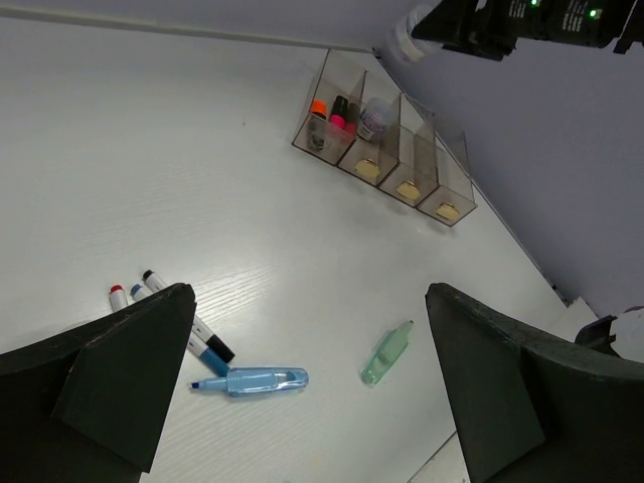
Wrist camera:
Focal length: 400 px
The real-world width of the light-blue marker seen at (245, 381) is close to 0.024 meters.
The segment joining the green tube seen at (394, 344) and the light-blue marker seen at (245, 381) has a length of 0.201 meters.
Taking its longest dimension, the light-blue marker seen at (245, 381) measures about 0.118 meters.
